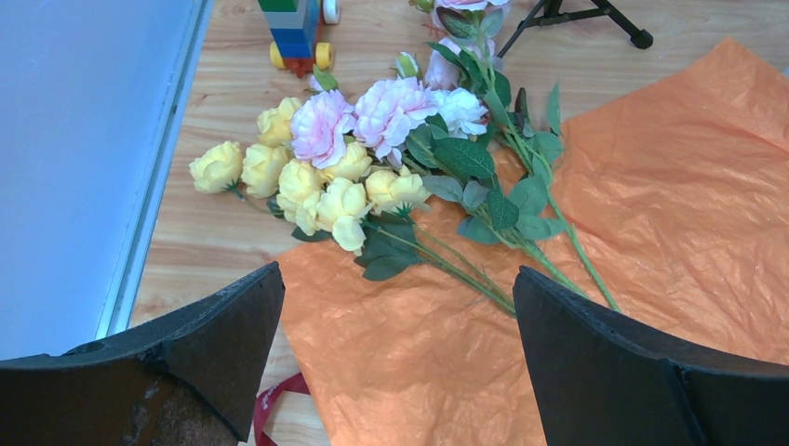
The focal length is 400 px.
**Which way, right or left, would I slide the gripper in a photo edit to move it toward the dark red ribbon at <294, 385>?**
Left.

**A scanner reads this picture one horizontal line at a time, beginning with the top line. Which of the dark red ribbon at <294, 385> or the toy block car at <294, 55> does it reach first?**
The toy block car.

**Compared with the spot now at the image centre, does the orange-yellow paper at <672, 188> slip out of the picture earlier or later when the camera turns right?**
Later.

**Which side of the toy block car at <294, 55> do I put my fingers on to slide it closer to the gripper, left or right, in the camera view?**
Left.

**Would lifting the orange-yellow paper at <672, 188> straight up in the picture leave it on the right side of the image?**
Yes.

